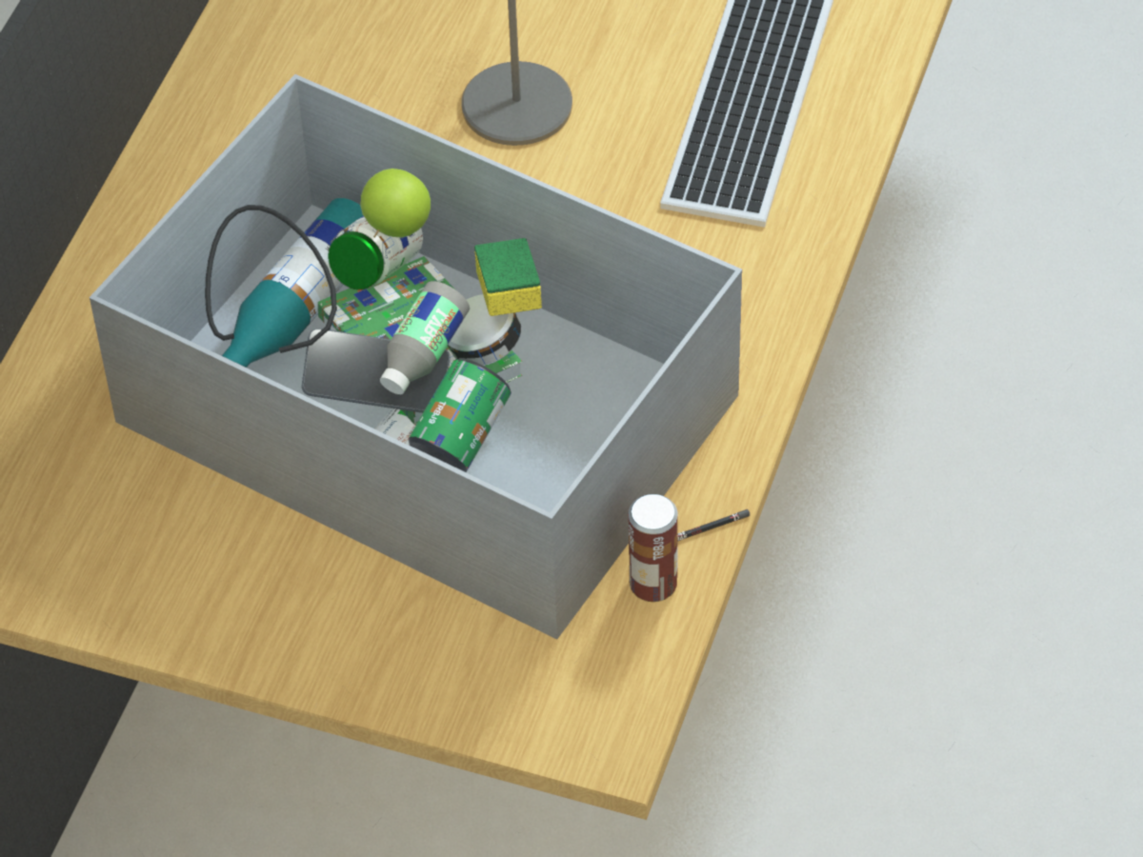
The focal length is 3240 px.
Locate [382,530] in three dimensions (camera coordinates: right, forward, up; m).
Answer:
(-0.209, 3.586, -0.113)

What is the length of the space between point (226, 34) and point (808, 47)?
2.433ft

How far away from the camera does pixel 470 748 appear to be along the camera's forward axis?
11.347ft

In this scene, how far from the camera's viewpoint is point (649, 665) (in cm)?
352.1

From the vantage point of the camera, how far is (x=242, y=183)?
377.1 cm

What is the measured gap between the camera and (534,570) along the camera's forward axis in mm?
3467

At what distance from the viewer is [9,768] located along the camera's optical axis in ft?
13.615

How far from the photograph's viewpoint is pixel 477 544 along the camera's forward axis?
11.460 ft

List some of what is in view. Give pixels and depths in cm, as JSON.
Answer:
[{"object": "can", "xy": [652, 548], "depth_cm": 348.9}]

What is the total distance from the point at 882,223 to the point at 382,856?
53.33 inches

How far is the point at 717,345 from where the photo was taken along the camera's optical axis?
11.856ft

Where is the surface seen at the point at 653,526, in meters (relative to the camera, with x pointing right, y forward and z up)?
(0.088, 3.471, -0.104)

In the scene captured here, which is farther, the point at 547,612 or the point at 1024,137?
the point at 1024,137

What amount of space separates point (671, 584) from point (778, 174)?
63.7cm

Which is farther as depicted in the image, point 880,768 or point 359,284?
point 880,768

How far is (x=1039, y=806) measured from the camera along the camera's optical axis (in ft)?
14.419

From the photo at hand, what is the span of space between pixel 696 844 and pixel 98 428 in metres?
1.102
